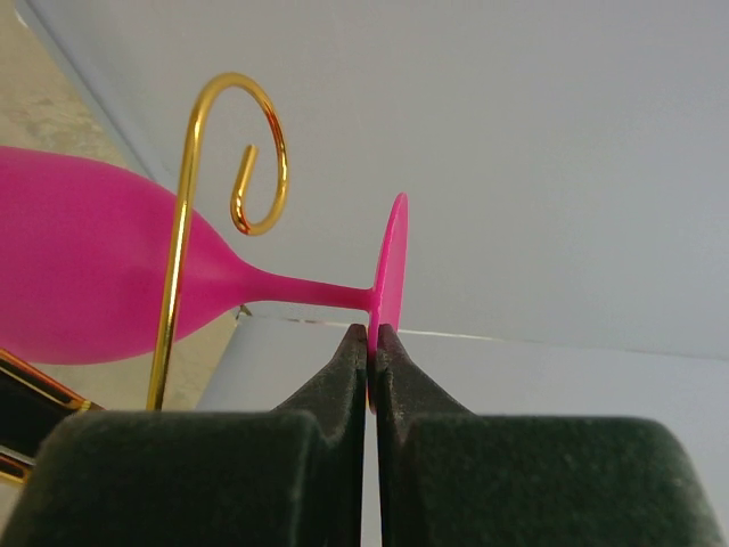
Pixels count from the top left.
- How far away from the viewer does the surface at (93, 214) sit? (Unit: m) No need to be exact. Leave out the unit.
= 0.14
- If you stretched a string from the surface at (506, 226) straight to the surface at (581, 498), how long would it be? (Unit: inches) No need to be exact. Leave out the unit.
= 17
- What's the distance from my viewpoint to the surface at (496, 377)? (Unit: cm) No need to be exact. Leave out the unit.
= 56
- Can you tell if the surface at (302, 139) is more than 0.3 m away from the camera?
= yes
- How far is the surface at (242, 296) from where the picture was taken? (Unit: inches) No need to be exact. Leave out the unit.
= 6
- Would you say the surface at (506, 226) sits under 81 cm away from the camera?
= yes
